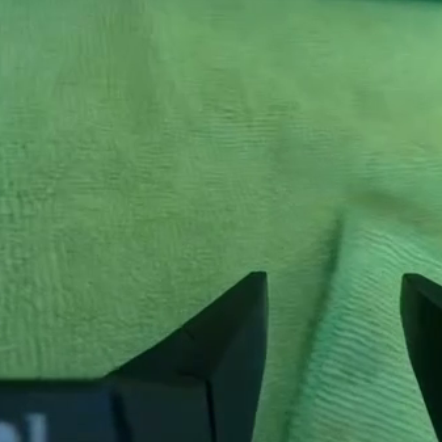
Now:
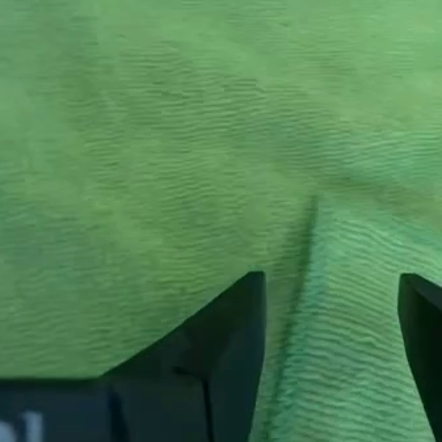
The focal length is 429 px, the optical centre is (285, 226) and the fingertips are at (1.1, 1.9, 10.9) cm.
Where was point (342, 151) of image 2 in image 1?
[371, 171]
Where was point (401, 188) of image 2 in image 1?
[423, 209]
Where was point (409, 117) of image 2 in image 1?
[432, 144]
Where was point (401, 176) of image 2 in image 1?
[423, 199]
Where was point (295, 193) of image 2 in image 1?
[326, 206]
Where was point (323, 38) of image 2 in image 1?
[359, 69]
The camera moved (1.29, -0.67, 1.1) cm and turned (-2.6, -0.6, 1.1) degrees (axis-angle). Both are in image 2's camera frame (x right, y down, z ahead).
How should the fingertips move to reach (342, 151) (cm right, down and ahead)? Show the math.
Same point in image 1: (371, 171)
Lens distortion: small
With the camera's turn undone = (371, 171) rotated by (2.6, 0.6, -1.1) degrees = (375, 149)
Disparity in x = 375 - 342 = 33 px
Pixels from centre = 375 - 285 = 90 px
Depth = (focal length × move right - pixels from centre × move ahead) / disparity = (429 × 1.29 - 90 × 1.1) / 33 = (553.41 - 99) / 33 = 454.41 / 33 = 13.8 cm
Right of the camera = (x - centre x) × depth / focal length = (342 - 285) × 13.8 / 429 = 1.8 cm
Down from the camera = (y - centre y) × depth / focal length = (151 - 226) × 13.8 / 429 = -2.4 cm
Offset = (right, down, depth) - fingertips = (1.8, -2.4, 13.8) - (1.1, 1.9, 10.9) = (0.7, -4.3, 2.9) cm
Would the fingertips close on that exact spot? no
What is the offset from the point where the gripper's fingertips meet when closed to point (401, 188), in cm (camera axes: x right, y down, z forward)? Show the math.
Same point in image 1: (423, 209)
Lens distortion: small
With the camera's turn undone = (423, 209) rotated by (2.6, 0.6, -1.1) degrees = (428, 187)
Disparity in x = 428 - 401 = 27 px
Pixels from centre = 428 - 285 = 143 px
Depth = (focal length × move right - pixels from centre × move ahead) / disparity = (429 × 1.29 - 143 × 1.1) / 27 = (553.41 - 157.3) / 27 = 396.11 / 27 = 14.7 cm
Right of the camera = (x - centre x) × depth / focal length = (401 - 285) × 14.7 / 429 = 4.0 cm
Down from the camera = (y - centre y) × depth / focal length = (188 - 226) × 14.7 / 429 = -1.3 cm
Offset = (right, down, depth) - fingertips = (4.0, -1.3, 14.7) - (1.1, 1.9, 10.9) = (2.9, -3.2, 3.8) cm
Would the fingertips close on that exact spot? no
